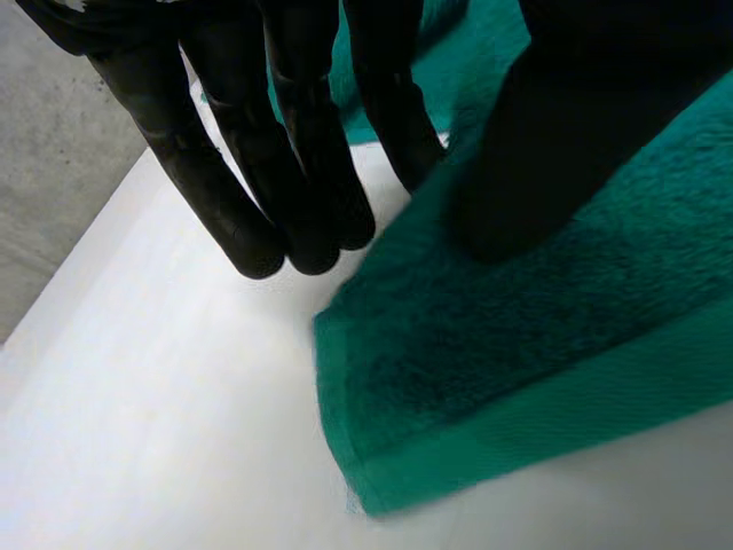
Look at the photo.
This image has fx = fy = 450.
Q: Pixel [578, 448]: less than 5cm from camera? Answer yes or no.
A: No
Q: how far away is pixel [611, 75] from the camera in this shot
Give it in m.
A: 0.060m
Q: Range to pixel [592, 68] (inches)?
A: 2.4in
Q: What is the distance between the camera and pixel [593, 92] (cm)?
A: 6.2cm
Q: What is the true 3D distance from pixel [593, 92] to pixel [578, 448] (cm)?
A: 7.1cm
